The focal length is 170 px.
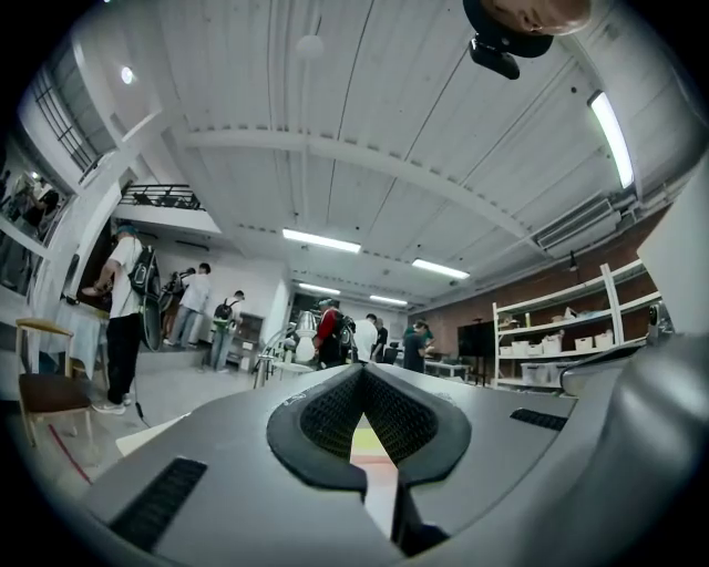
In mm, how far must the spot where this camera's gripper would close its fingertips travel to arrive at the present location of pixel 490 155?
2195

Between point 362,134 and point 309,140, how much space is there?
0.53 metres

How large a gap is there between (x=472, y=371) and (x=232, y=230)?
5939mm

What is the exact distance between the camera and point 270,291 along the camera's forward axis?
12.442 feet

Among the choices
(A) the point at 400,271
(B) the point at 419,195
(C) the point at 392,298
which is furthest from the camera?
(C) the point at 392,298

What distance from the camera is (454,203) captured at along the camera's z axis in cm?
191.5

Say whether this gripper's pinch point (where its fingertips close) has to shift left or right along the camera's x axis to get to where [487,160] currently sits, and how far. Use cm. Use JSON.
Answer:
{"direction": "right", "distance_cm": 133.7}

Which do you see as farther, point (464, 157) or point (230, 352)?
point (230, 352)

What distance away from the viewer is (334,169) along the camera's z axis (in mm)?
1743

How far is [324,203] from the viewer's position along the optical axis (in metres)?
2.25

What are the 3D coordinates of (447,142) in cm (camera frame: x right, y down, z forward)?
(84.8, -136.5, 123.1)

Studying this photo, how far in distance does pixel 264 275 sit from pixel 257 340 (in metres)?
1.59

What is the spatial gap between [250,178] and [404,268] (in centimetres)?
338.5

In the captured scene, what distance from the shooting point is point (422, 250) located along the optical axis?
3.05m

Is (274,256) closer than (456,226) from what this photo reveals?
No

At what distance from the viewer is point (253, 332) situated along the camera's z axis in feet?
10.91

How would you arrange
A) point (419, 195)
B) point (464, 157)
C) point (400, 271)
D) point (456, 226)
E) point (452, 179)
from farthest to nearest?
point (400, 271), point (456, 226), point (419, 195), point (452, 179), point (464, 157)

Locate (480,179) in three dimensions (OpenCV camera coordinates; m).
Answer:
(1.388, -1.183, 1.502)

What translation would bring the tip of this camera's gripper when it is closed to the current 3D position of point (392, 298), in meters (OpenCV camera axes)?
(1.000, 0.434, 4.898)

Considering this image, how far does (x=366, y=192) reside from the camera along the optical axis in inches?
79.12

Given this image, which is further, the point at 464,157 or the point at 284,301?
the point at 284,301

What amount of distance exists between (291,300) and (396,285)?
3197mm

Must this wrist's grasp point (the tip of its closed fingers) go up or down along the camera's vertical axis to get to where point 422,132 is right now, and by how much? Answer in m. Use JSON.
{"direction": "up", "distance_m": 1.465}

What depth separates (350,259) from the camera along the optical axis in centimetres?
373.9

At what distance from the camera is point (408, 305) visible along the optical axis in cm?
517.4

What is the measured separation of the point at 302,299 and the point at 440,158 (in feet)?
15.89

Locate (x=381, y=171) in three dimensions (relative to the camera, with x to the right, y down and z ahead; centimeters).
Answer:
(22.1, -111.9, 149.1)
